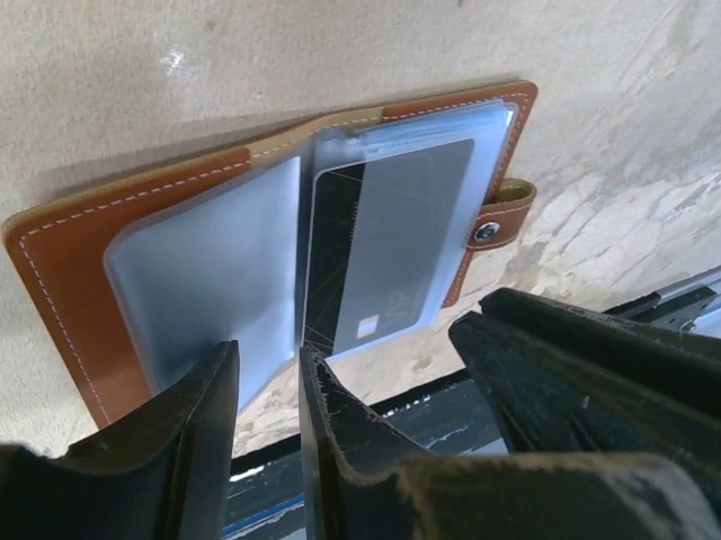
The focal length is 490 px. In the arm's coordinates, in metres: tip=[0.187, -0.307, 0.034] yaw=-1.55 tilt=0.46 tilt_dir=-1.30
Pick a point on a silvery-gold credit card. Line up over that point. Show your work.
Silvery-gold credit card: pixel (383, 199)
Where the gripper would land: (253, 329)
Error right in the picture ~ 0.043 m
Error up in the picture ~ 0.038 m
Picture right, in the arm's axes = (cos(yaw), sin(yaw)) = (cos(-1.55), sin(-1.55)) = (0.021, -1.000)
Picture up, in the arm's axes = (-sin(yaw), cos(yaw)) = (1.000, 0.021)
Move = error right * picture right + error up * picture up = 0.043 * (0.021, -1.000) + 0.038 * (1.000, 0.021) = (0.039, -0.042) m
Target = tip + move = (0.187, -0.307) + (0.039, -0.042) = (0.226, -0.349) m
Distance to move = sqrt(0.039**2 + (-0.042)**2) = 0.057 m
Already lined up (within 0.02 m)? 0.057 >= 0.02, so no
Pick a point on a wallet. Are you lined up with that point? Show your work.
Wallet: pixel (281, 242)
Where the gripper would land: (253, 329)
Error right in the picture ~ 0.010 m
Error up in the picture ~ 0.032 m
Picture right, in the arm's axes = (cos(yaw), sin(yaw)) = (cos(-1.55), sin(-1.55)) = (0.021, -1.000)
Picture up, in the arm's axes = (-sin(yaw), cos(yaw)) = (1.000, 0.021)
Move = error right * picture right + error up * picture up = 0.010 * (0.021, -1.000) + 0.032 * (1.000, 0.021) = (0.032, -0.009) m
Target = tip + move = (0.187, -0.307) + (0.032, -0.009) = (0.219, -0.316) m
Distance to move = sqrt(0.032**2 + (-0.009)**2) = 0.033 m
Lined up (within 0.02 m)? 0.033 >= 0.02, so no
